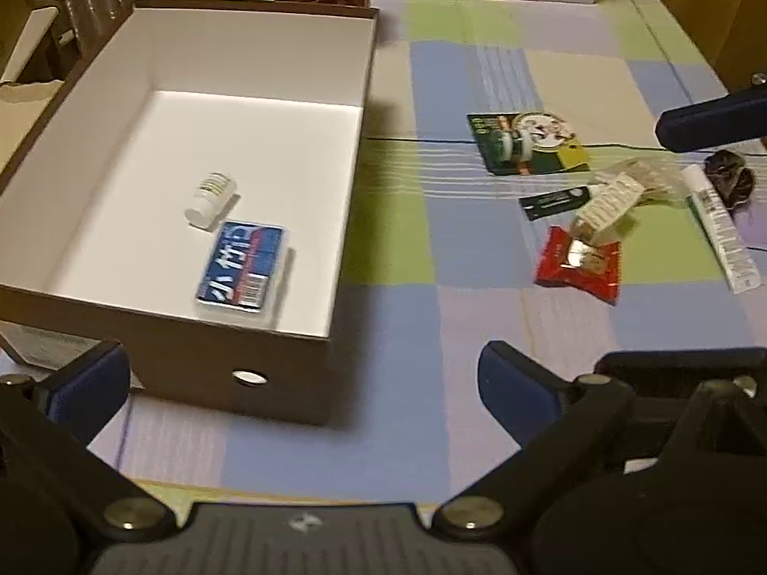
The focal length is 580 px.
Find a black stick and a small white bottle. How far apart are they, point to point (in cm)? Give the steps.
Black stick: at (554, 203), depth ≈ 49.3 cm
Small white bottle: at (210, 198), depth ≈ 47.8 cm
Gap across the image ≈ 30.6 cm
Depth gap = 49.3 − 47.8 = 1.5 cm
Straight-line distance = √(gap across the image² + depth gap²) = √(30.6² + 1.5²) = 30.6 cm
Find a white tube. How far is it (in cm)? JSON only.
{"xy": [720, 229], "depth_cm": 45.1}
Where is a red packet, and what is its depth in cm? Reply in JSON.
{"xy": [581, 265], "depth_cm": 42.6}
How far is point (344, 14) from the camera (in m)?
0.51
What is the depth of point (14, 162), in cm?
38.7
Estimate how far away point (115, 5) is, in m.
1.78
